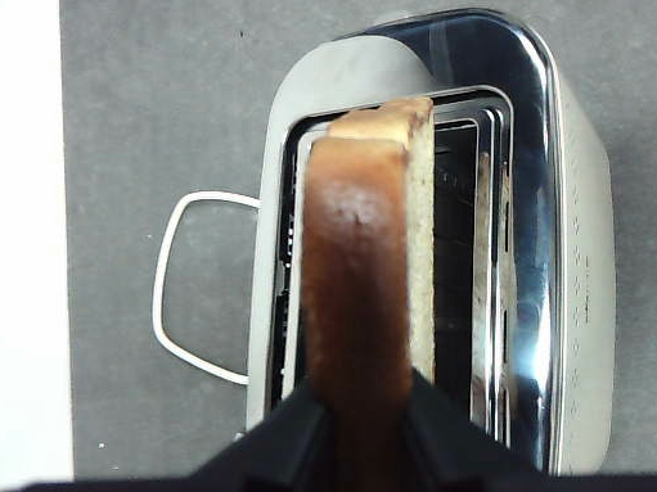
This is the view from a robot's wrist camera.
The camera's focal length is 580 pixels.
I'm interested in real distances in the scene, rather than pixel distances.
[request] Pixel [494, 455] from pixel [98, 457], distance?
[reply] 654 mm.
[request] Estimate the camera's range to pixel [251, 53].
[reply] 580 mm.
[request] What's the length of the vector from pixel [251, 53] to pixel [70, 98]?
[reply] 288 mm.
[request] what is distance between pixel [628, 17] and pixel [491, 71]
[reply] 208 mm.
